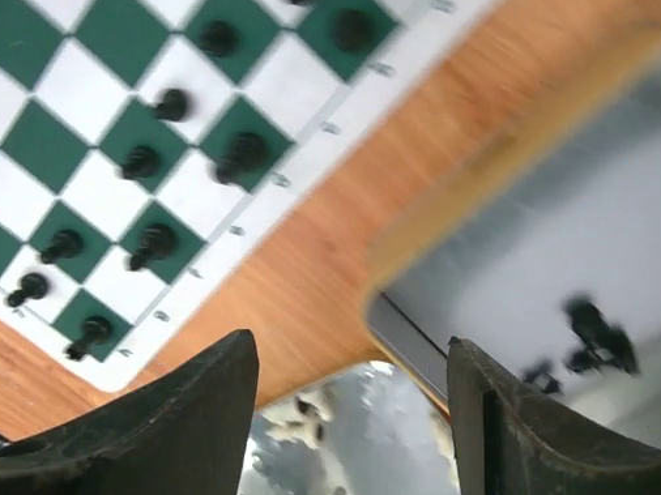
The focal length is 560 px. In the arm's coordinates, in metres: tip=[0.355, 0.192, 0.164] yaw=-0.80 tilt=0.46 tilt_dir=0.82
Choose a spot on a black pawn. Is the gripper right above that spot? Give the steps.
Black pawn: pixel (94, 325)
Going straight down, the gripper lands at: (371, 191)
Error right in the image ≈ -0.162 m
Error up in the image ≈ -0.078 m
Image right, in the arm's axes = (cos(yaw), sin(yaw)) = (cos(-0.80), sin(-0.80)) = (0.697, -0.717)
Image up, in the arm's axes = (-sin(yaw), cos(yaw)) = (0.717, 0.697)
Move = error right · image right + error up · image up = -0.162 · (0.697, -0.717) + (-0.078) · (0.717, 0.697) = (-0.169, 0.062) m
Target = tip + move = (0.355, 0.192) + (-0.169, 0.062) = (0.186, 0.254) m
Distance to move = √((-0.169)² + 0.062²) = 0.180 m
Lined up (within 0.02 m)? 0.180 ≥ 0.02, so no
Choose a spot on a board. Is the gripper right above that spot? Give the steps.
Board: pixel (1, 69)
Going straight down, the gripper lands at: (371, 191)
Error right in the image ≈ -0.178 m
Error up in the image ≈ 0.062 m
Image right, in the arm's axes = (cos(yaw), sin(yaw)) = (cos(-0.80), sin(-0.80)) = (0.697, -0.717)
Image up, in the arm's axes = (-sin(yaw), cos(yaw)) = (0.717, 0.697)
Move = error right · image right + error up · image up = -0.178 · (0.697, -0.717) + 0.062 · (0.717, 0.697) = (-0.080, 0.171) m
Target = tip + move = (0.355, 0.192) + (-0.080, 0.171) = (0.275, 0.363) m
Distance to move = √((-0.080)² + 0.171²) = 0.189 m
Lined up (within 0.02 m)? 0.189 ≥ 0.02, so no
